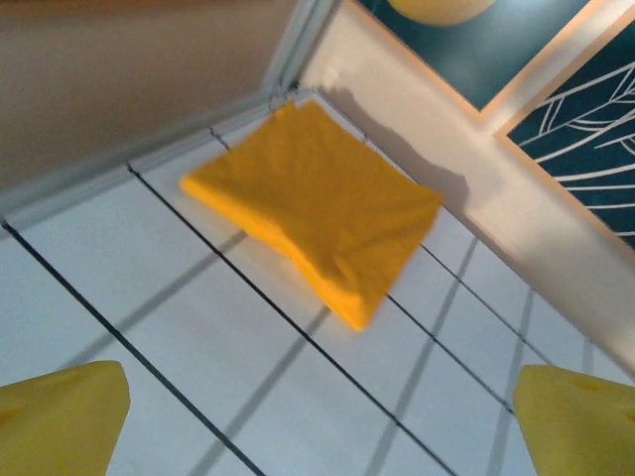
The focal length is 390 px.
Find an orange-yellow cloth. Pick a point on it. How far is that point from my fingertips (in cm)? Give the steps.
Where the fingertips would meet: at (321, 383), depth ≈ 9.4 cm
Orange-yellow cloth: at (301, 185), depth ≈ 37.4 cm
Forward = object depth − fingertip depth = 37.4 − 9.4 = 28.0 cm
Right of the fingertips ≈ -1.5 cm
Down from the fingertips ≈ -8.6 cm
Total distance = √(forward² + right² + down²) = √(28.0² + (-1.5)² + (-8.6)²) = 29.3 cm
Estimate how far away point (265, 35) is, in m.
0.46
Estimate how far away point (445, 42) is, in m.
0.45
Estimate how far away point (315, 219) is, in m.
0.35
